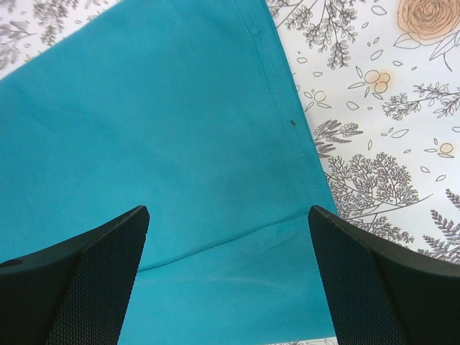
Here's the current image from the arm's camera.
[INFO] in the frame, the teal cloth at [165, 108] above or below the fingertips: above
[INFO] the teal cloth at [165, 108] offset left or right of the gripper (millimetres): left 54
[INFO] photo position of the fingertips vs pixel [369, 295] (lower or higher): higher
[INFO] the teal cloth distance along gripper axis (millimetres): 115
